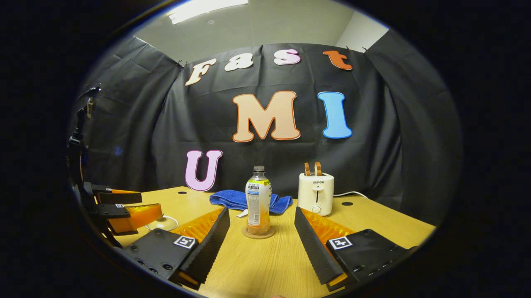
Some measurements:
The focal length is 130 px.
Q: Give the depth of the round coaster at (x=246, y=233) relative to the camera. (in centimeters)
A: 31 cm.
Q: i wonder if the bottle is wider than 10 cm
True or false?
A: False.
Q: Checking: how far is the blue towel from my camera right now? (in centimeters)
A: 58 cm.
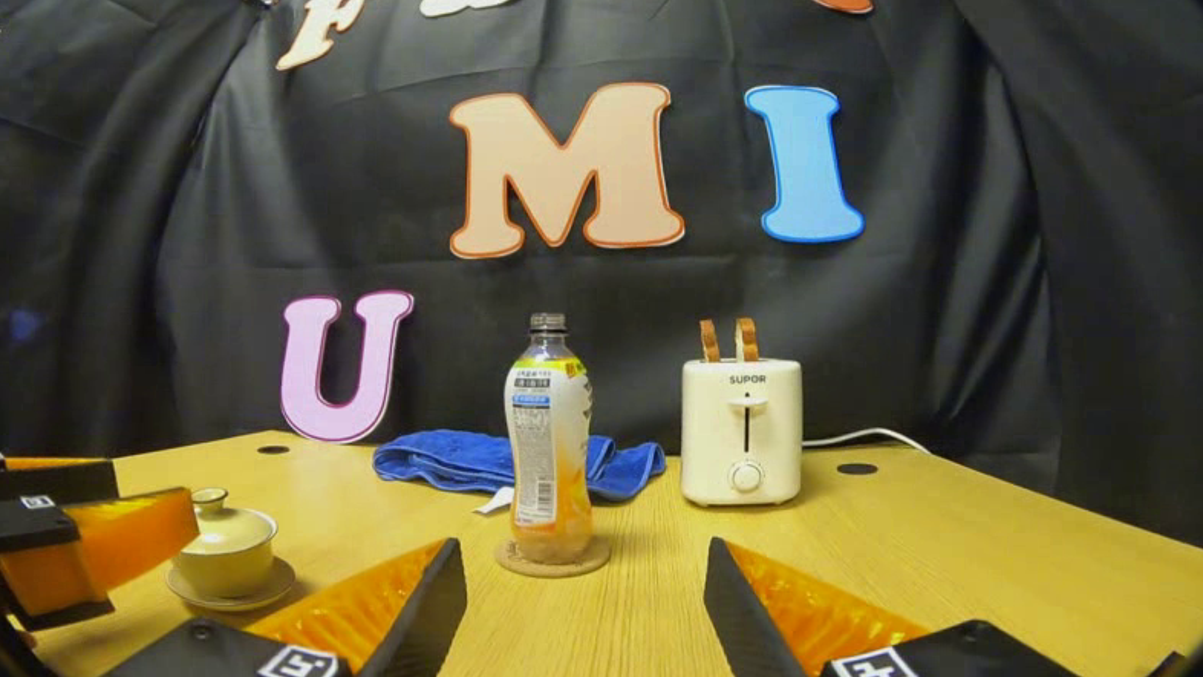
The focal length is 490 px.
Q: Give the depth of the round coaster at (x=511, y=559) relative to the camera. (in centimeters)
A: 37 cm.
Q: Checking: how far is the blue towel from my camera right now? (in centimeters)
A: 60 cm.
